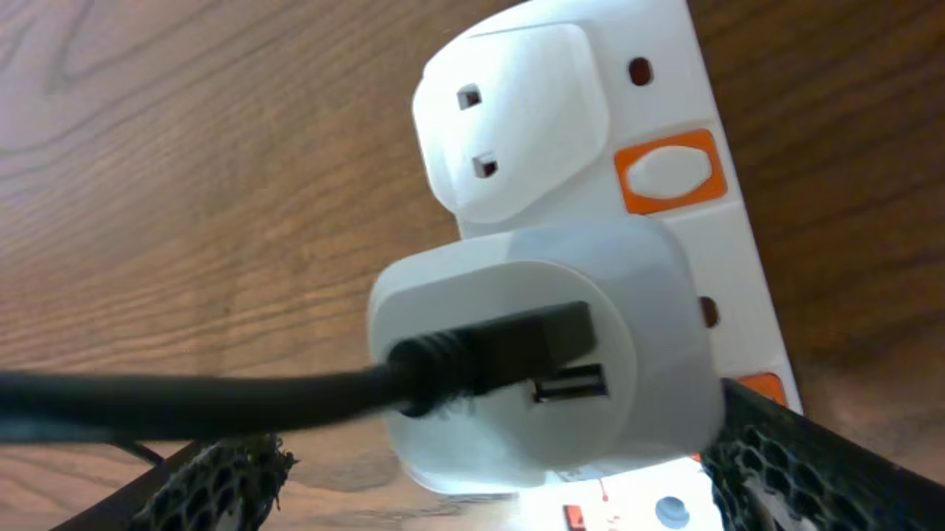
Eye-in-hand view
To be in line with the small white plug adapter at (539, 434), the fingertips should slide 0.013 m right.
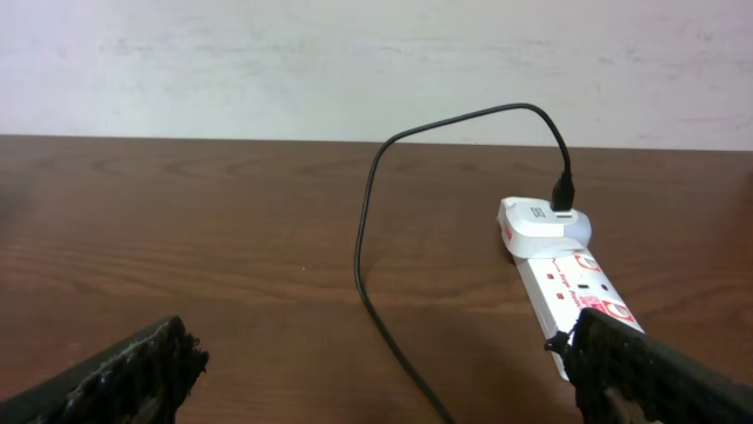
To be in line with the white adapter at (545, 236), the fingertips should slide 0.142 m right.
